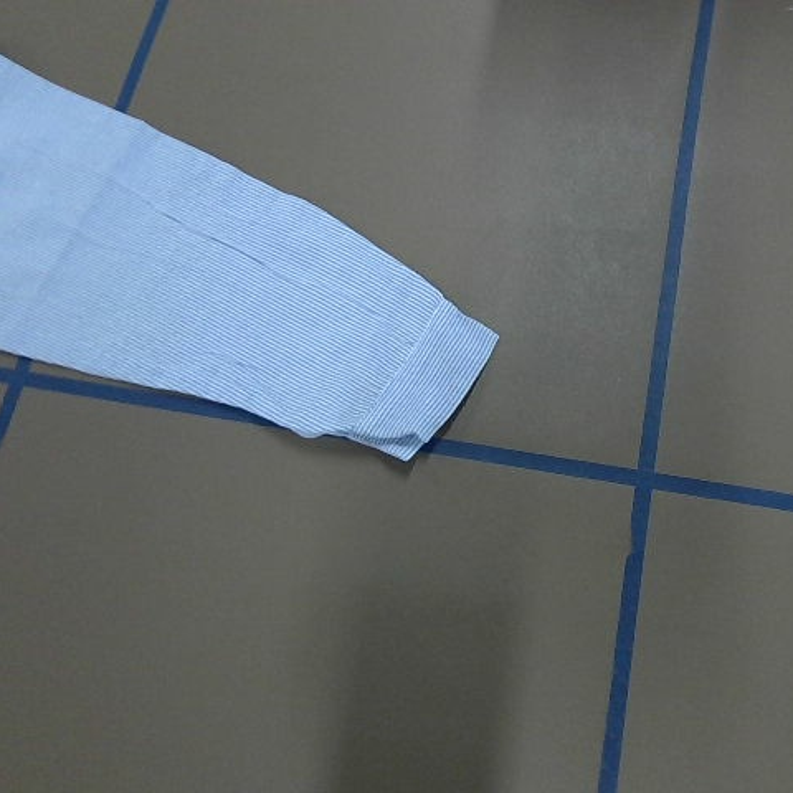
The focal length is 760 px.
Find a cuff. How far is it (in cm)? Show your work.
Position in the image: (435, 379)
Edges: (380, 450), (474, 321)
Apparent span = sqrt((474 - 380)^2 + (450 - 321)^2) = 160 px
Physical span: about 10.2 cm
Depth = focal length * physical span / apparent span = 760 * 10.2 / 160 = 48.4 cm
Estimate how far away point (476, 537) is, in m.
0.449
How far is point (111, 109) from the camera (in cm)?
54.5
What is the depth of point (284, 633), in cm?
43.7
